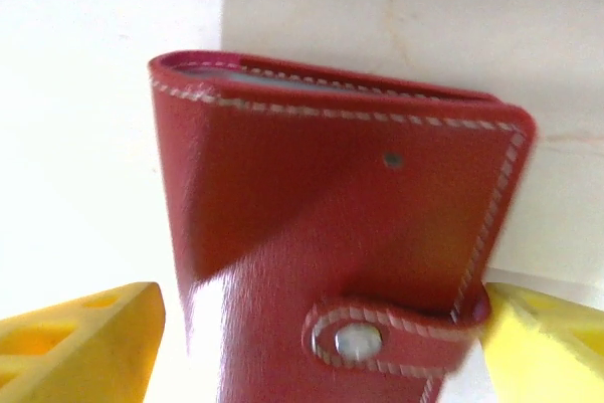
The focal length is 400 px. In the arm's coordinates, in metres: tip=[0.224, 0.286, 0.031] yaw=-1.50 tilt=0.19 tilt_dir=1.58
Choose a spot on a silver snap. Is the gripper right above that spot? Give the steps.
Silver snap: pixel (359, 340)
Spot straight below the gripper: (321, 302)
Error right in the picture: about 0.010 m
Error up in the picture: about 0.001 m
Picture right, in the arm's axes = (cos(yaw), sin(yaw)) = (cos(-1.50), sin(-1.50)) = (0.071, -0.997)
Picture up, in the arm's axes = (-sin(yaw), cos(yaw)) = (0.997, 0.071)
Move = error right * picture right + error up * picture up = 0.010 * (0.071, -0.997) + 0.001 * (0.997, 0.071) = (0.002, -0.010) m
Goal = tip + move = (0.224, 0.286) + (0.002, -0.010) = (0.226, 0.276) m
Distance to move = sqrt(0.002^2 + (-0.010)^2) = 0.010 m
Lined up (within 0.02 m)? 0.010 < 0.02, so yes
